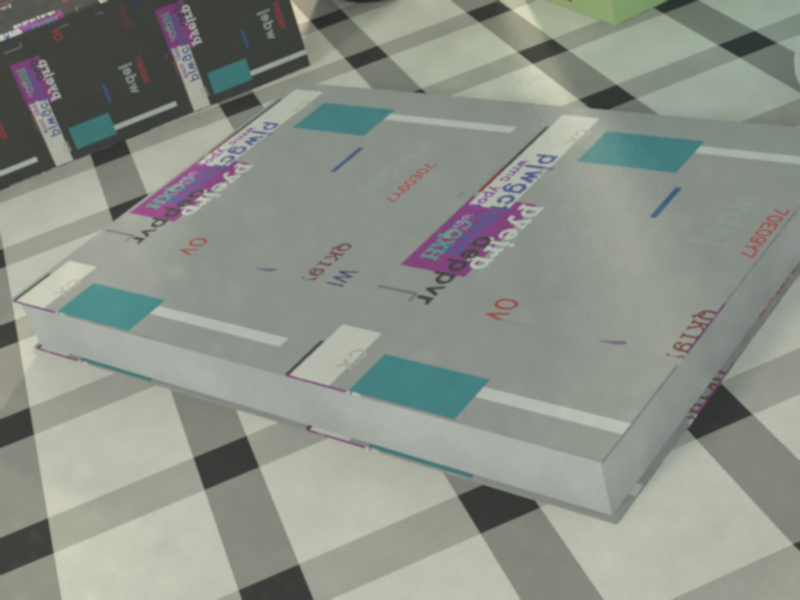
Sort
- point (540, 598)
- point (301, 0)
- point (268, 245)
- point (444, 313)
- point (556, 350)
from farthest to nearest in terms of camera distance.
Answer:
point (301, 0) > point (268, 245) > point (444, 313) > point (556, 350) > point (540, 598)

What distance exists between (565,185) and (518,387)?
9.7 centimetres

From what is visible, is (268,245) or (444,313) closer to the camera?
(444,313)

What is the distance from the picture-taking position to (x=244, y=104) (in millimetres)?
574

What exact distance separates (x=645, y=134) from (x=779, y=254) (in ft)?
0.237

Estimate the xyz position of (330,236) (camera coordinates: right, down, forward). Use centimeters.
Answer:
(-2.2, -2.0, 41.9)

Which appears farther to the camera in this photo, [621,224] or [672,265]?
[621,224]

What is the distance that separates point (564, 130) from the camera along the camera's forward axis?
43.9cm

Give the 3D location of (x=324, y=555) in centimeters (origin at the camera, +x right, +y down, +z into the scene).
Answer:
(-1.9, 6.3, 33.1)

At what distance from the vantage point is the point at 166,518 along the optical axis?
1.175 feet

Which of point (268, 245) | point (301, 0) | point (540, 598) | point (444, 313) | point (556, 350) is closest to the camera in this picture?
point (540, 598)

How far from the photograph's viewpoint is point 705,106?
1.546 ft

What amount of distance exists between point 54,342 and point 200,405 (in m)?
0.071

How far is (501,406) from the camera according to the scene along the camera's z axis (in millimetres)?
329

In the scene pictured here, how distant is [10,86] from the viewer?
54.5 centimetres

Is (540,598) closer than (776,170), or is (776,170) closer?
(540,598)

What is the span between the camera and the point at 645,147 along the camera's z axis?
41.6cm

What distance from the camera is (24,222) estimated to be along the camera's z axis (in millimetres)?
532

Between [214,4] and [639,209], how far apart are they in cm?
24.8

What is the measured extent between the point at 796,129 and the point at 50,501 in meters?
0.243

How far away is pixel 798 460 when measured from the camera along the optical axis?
0.317m

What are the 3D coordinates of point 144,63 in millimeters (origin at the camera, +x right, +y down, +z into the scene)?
(-107, -99, 562)

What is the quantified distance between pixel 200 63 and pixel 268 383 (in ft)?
0.777
